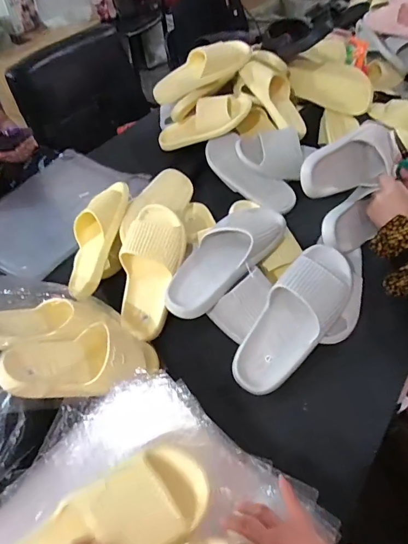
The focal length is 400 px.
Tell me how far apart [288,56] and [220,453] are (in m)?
0.99

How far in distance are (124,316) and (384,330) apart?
0.46m

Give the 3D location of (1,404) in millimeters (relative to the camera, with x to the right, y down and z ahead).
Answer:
(-269, 176, 526)

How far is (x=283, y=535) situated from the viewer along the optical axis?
0.42 meters

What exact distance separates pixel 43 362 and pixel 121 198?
34.7 cm

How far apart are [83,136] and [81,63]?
0.762 ft

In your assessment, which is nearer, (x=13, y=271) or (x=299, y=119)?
(x=13, y=271)

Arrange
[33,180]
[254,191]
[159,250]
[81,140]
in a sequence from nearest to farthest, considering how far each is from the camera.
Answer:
1. [159,250]
2. [254,191]
3. [33,180]
4. [81,140]

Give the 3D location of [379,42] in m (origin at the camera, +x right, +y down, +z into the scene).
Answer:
(0.681, -0.886, 1.535)

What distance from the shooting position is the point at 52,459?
0.50 metres

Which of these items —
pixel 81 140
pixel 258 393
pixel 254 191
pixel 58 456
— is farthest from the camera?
pixel 81 140

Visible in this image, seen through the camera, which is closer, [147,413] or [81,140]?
[147,413]

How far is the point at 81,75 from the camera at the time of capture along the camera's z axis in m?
1.34

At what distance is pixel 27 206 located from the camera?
3.341 ft

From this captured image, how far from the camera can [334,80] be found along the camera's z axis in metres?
1.02

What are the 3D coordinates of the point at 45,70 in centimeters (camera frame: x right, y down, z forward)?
(-51.2, -65.2, 128.2)

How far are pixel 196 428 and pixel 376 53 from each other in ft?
5.33

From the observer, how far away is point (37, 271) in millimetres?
792

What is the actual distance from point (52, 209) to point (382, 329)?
80.3cm

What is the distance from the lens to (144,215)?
2.456 ft

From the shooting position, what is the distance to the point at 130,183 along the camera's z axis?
1016mm

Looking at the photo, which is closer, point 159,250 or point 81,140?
point 159,250

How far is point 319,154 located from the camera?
72.1 centimetres
